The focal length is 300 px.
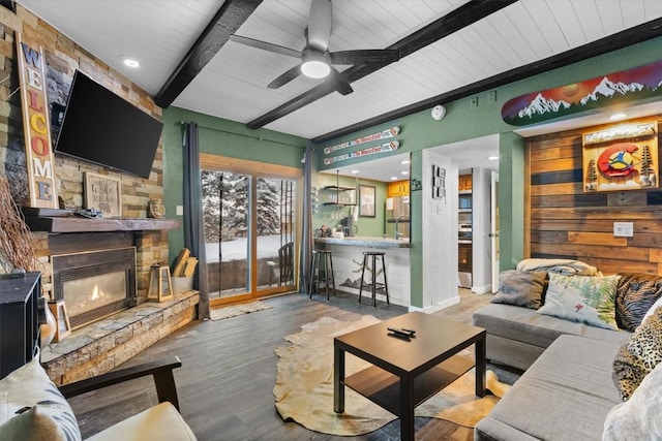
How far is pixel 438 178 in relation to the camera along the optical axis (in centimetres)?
430

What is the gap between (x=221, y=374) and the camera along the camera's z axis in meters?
2.51

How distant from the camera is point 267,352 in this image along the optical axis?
9.59ft

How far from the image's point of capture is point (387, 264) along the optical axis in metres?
4.78

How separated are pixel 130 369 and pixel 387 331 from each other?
1.53 meters

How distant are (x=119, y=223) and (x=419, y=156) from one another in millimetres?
3546

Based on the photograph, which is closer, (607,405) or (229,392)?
(607,405)

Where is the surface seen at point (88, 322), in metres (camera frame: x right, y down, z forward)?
(-2.26, 0.95, 2.82)

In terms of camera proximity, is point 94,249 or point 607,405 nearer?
point 607,405

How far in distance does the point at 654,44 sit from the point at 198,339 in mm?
4907

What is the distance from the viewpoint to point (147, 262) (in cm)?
358

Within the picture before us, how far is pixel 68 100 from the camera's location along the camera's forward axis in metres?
2.50

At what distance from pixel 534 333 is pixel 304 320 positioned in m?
2.47

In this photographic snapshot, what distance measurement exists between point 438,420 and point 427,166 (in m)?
3.08

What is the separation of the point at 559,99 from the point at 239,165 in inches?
158

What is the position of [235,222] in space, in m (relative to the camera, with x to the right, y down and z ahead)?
(-1.51, 0.03, 4.77)

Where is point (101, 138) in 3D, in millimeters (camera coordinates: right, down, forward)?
(-2157, -769, 2848)

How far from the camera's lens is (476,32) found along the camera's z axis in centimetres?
247

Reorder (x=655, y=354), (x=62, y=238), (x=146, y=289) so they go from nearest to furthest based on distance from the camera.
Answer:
(x=655, y=354)
(x=62, y=238)
(x=146, y=289)

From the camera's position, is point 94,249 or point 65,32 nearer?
point 65,32

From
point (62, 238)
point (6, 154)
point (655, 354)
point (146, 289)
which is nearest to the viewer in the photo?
point (655, 354)

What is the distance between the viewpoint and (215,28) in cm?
229

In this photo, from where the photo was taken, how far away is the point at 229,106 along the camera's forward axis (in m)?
4.08
